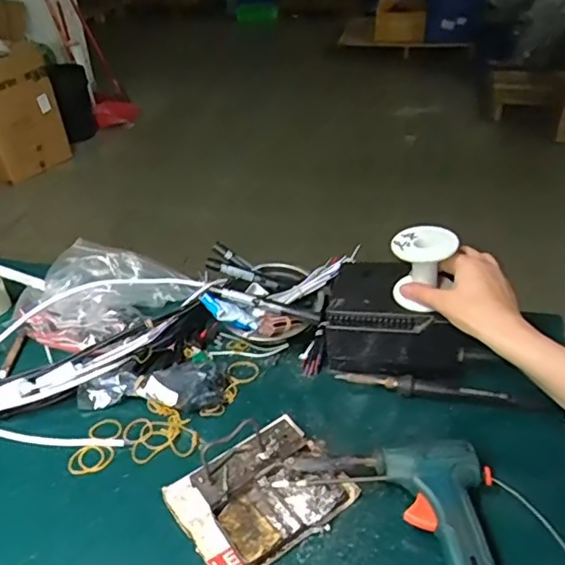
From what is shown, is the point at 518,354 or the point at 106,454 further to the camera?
the point at 106,454

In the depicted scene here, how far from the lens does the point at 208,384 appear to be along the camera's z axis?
603 millimetres

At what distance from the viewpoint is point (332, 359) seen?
635mm

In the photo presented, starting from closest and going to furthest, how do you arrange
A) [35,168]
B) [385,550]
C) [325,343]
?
1. [385,550]
2. [325,343]
3. [35,168]

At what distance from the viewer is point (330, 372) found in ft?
2.106

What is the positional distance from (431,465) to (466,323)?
5.23 inches

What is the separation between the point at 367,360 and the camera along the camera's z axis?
0.623m

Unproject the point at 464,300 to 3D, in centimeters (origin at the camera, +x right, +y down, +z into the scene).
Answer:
(17.0, 1.7, 52.3)

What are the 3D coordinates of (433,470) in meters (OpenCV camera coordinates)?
(0.132, 0.165, 0.488)

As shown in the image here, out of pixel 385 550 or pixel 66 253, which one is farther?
pixel 66 253

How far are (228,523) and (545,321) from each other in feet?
1.427

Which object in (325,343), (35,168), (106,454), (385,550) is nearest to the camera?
(385,550)

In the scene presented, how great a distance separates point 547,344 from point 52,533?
47.6cm

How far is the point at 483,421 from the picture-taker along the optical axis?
563mm

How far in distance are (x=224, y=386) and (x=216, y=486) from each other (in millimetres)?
132

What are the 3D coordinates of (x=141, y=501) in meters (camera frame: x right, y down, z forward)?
(-0.132, 0.206, 0.526)

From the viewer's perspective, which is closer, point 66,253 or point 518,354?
point 518,354

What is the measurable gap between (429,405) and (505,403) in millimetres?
75

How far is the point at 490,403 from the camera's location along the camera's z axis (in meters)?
0.571

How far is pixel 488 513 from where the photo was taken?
484mm

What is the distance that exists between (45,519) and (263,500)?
0.206 metres

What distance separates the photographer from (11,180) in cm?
259.4

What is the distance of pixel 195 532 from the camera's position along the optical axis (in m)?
0.499
